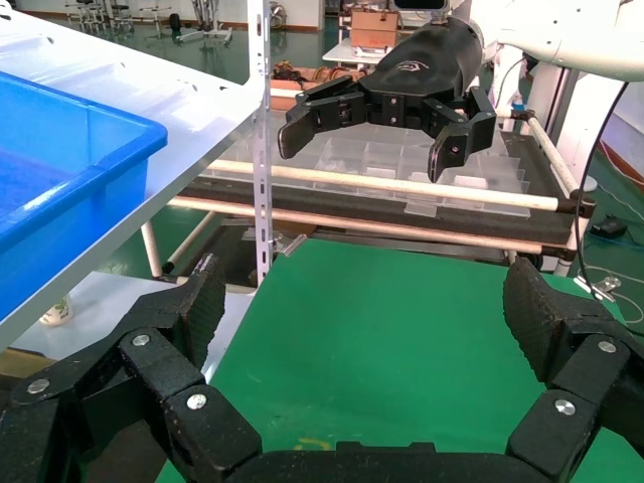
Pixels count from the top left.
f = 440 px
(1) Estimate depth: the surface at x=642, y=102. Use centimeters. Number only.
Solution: 298
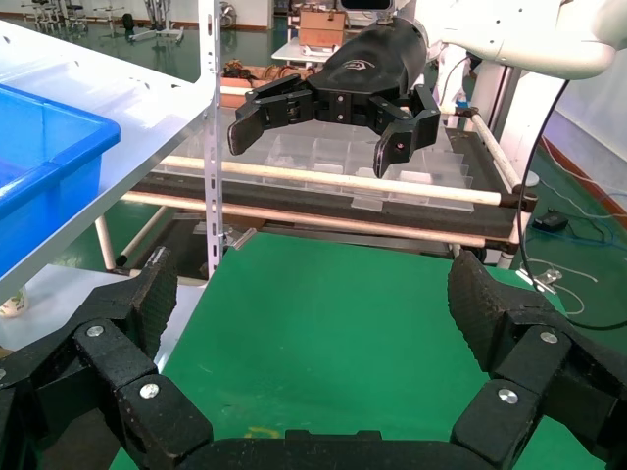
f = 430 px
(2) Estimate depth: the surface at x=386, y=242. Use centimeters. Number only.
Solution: 106
